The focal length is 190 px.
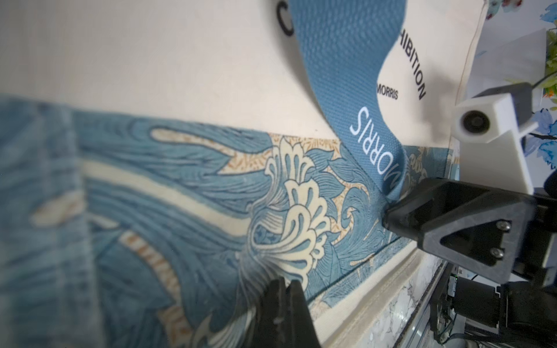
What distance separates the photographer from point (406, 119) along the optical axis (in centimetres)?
15.9

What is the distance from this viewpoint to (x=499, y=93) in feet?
0.454

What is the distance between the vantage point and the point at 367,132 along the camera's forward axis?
4.59 inches

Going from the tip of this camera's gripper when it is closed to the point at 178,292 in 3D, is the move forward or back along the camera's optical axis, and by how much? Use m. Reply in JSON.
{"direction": "back", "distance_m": 0.034}

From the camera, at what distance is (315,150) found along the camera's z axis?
9.8 cm

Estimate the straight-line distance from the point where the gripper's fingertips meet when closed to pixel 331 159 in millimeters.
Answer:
67

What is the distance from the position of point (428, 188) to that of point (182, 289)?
0.201 metres

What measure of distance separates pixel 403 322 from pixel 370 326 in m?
0.116

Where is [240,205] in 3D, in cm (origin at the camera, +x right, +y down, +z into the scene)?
(-1.5, 1.0, 7.2)

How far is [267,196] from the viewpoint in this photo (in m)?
0.082

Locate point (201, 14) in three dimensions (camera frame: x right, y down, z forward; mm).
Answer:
(-22, -43, 54)

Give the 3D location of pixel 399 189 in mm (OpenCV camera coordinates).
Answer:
(95, 9, 156)

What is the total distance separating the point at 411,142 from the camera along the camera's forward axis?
6.85 inches

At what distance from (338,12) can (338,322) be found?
0.543ft

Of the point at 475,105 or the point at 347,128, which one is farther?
the point at 475,105

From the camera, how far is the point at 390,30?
77 millimetres

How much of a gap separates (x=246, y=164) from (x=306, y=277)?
71 millimetres

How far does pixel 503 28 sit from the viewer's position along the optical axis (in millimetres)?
478

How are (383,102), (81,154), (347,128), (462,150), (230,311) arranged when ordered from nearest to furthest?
1. (81,154)
2. (230,311)
3. (347,128)
4. (383,102)
5. (462,150)

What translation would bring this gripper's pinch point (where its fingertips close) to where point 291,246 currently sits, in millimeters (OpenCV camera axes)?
(5, -19, 0)

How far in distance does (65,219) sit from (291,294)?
0.074 m

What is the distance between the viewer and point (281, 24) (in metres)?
0.069

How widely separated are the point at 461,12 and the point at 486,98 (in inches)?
3.95

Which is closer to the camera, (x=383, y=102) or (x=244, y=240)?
(x=244, y=240)

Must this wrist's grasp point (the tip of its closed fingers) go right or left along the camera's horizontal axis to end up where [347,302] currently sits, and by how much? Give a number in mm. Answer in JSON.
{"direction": "right", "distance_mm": 49}

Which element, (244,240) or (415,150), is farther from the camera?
(415,150)

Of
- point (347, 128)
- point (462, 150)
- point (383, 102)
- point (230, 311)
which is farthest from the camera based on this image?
point (462, 150)
